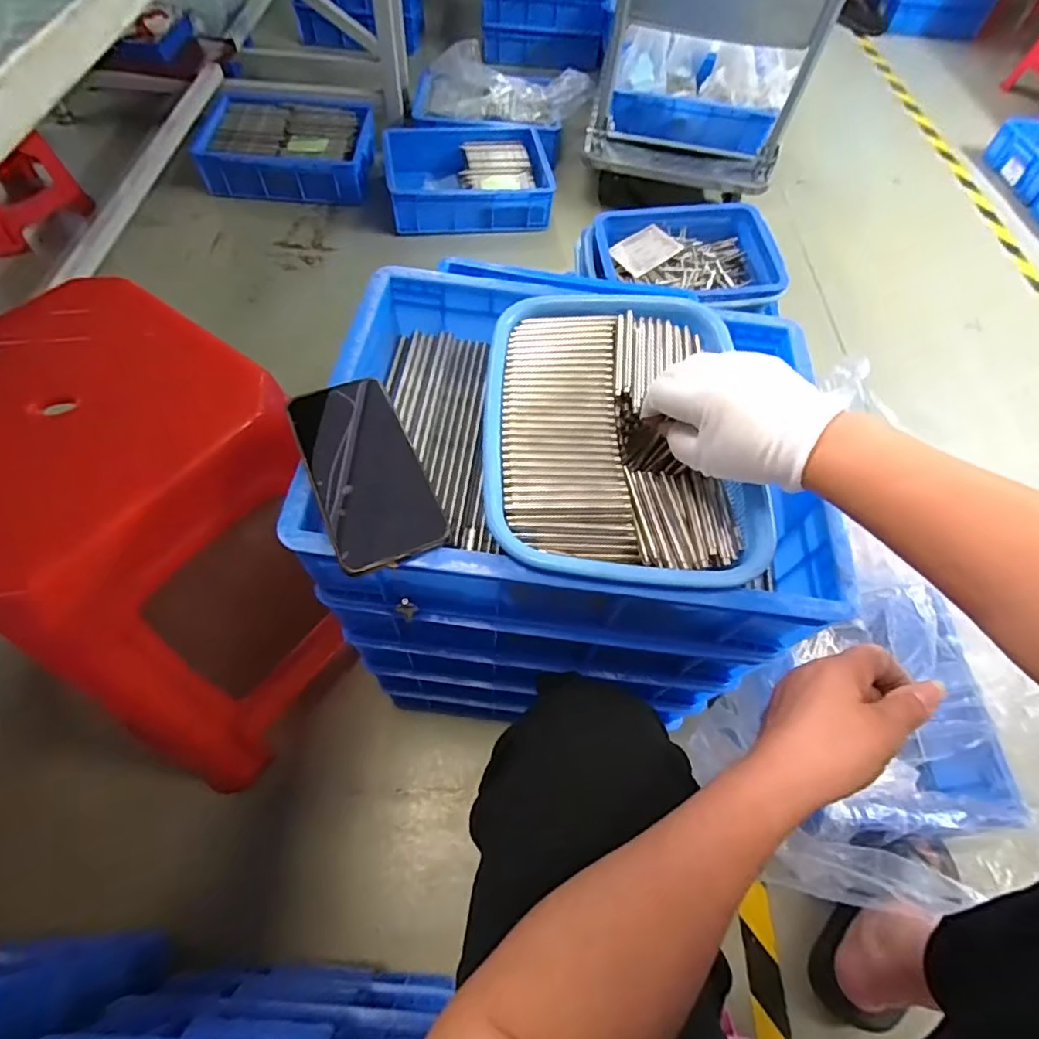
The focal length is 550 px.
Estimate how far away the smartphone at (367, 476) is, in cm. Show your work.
Edge pixels: (334, 386), (400, 562)
Actual size parallel to the image plane ≈ 13.6 cm
Size in the image = √((400 - 334)² + (562 - 386)²) = 188 px
Distance from the camera = focal length · actual size / size in the image = 550 · 13.6 / 188 = 39.8 cm
